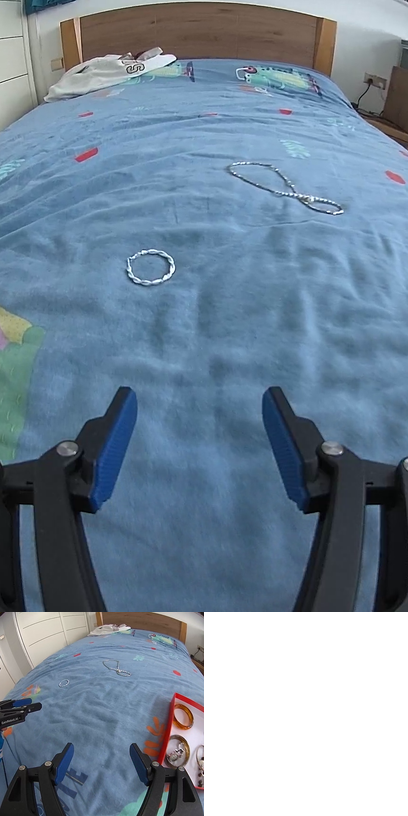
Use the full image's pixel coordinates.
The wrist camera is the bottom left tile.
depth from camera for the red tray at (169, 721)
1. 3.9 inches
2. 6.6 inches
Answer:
2. 6.6 inches
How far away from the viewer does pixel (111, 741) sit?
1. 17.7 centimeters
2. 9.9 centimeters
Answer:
1. 17.7 centimeters
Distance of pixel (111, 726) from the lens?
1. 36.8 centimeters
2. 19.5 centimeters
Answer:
2. 19.5 centimeters
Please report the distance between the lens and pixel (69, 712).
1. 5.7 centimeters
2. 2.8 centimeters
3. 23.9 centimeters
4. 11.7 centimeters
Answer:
3. 23.9 centimeters
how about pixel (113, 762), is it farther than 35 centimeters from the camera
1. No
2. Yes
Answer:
1. No
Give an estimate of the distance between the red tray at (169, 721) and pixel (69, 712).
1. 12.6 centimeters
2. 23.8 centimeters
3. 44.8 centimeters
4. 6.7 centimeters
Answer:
2. 23.8 centimeters
